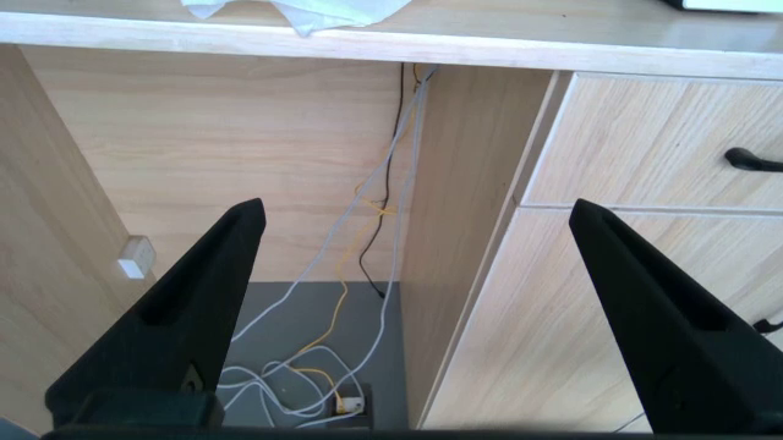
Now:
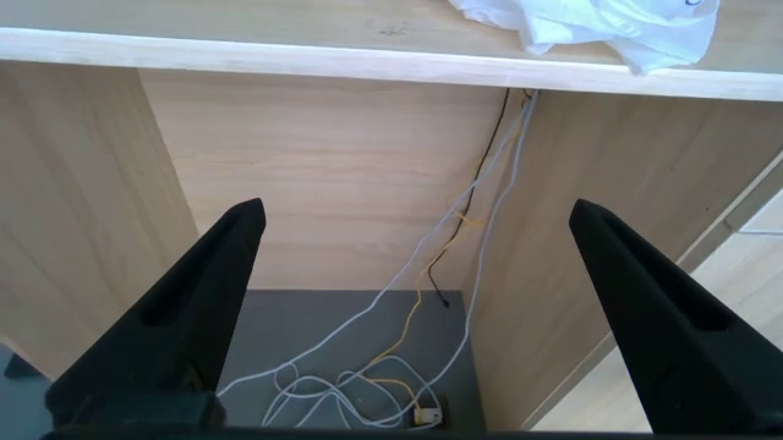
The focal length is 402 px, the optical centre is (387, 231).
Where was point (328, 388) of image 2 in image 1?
[252, 378]
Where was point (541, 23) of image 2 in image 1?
out of view
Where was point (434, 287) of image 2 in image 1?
[367, 278]
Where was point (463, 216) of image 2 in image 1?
[378, 205]
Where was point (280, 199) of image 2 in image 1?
[200, 190]
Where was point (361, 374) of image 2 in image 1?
[287, 364]
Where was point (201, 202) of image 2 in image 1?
[119, 193]
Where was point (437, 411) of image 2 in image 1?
[360, 400]
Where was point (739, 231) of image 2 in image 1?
[521, 205]
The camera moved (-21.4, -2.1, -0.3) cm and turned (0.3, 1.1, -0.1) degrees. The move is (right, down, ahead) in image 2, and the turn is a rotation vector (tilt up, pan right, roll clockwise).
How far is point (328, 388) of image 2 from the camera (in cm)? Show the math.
In image 1: (252, 378)
Lens distortion: small
With the camera's turn undone = (252, 378) rotated by (-0.3, -1.1, 0.1) degrees = (243, 381)
Parallax in x = 243 - 328 = -85 px
Pixels from centre = 243 - 387 = -144 px
Depth = (focal length * move right - pixels from centre * move ahead) / parallax = (402 * (-21.4) - (-144) * (-0.3)) / (-85) = (-8602.8 - 43.2) / (-85) = -8646 / (-85) = 101.7 cm
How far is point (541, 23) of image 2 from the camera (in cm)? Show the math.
In image 1: out of view, so can't triangulate
Depth by eye ≈ 23.4 cm
